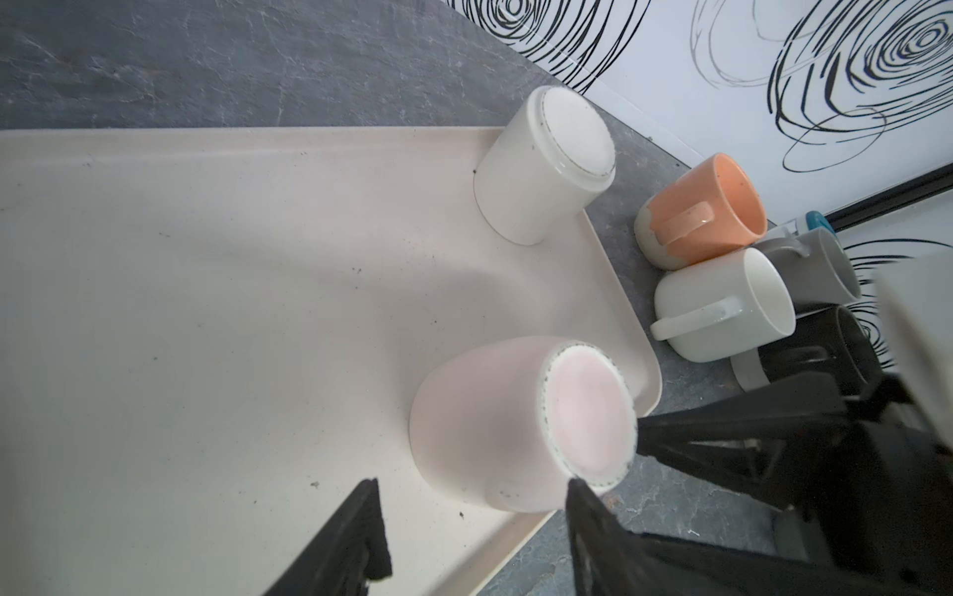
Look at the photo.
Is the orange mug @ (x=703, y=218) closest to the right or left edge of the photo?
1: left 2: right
2: right
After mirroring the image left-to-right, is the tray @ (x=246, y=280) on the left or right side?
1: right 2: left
1: right
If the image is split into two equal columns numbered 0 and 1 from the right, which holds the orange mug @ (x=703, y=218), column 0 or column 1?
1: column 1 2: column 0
2: column 0
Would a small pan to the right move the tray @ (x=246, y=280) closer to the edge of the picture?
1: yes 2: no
1: yes
